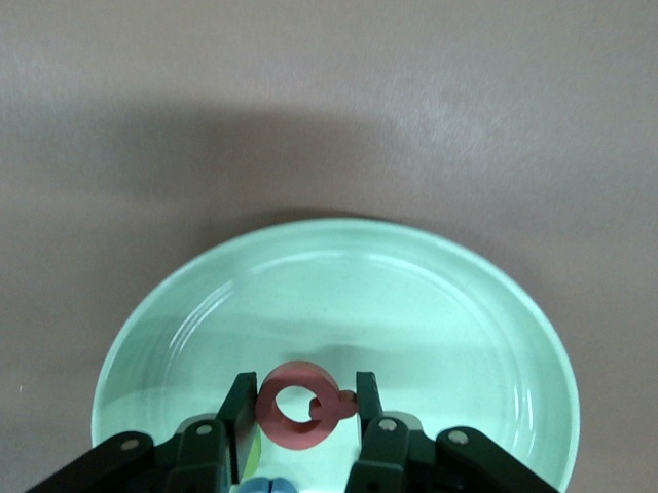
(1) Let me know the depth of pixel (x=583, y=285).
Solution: approximately 16.8 centimeters
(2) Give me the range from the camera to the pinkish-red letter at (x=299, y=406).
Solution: approximately 17.8 centimeters
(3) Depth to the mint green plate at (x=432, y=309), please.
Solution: approximately 16.6 centimeters
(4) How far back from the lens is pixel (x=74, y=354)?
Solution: approximately 17.5 centimeters
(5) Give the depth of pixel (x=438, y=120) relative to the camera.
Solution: approximately 15.0 centimeters
